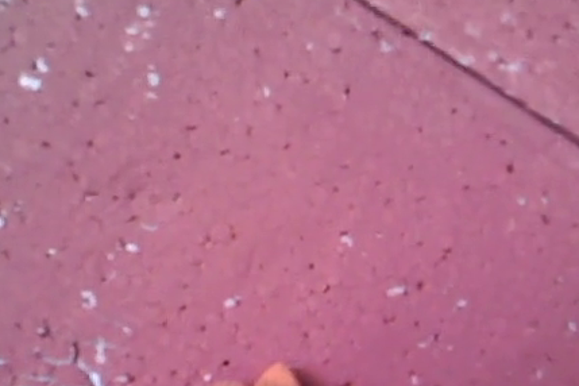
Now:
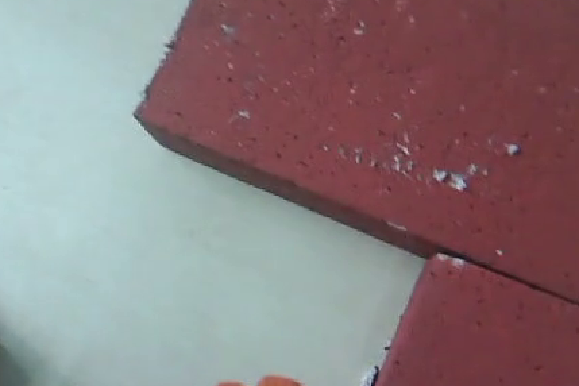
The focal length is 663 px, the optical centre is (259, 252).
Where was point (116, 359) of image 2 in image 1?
out of view
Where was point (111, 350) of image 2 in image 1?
out of view
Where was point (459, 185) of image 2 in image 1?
out of view
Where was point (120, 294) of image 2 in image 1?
out of view
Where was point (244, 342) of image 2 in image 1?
out of view
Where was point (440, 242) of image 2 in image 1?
out of view
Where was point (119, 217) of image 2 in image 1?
out of view
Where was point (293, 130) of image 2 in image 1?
out of view
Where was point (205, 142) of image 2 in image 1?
out of view
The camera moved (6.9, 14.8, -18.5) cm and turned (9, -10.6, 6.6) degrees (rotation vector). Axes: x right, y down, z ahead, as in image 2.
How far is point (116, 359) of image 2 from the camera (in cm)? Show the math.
Same point in image 1: out of view, so can't triangulate
Depth ≈ 33.1 cm
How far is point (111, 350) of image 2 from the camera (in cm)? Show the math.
Same point in image 1: out of view, so can't triangulate
Depth ≈ 33.2 cm
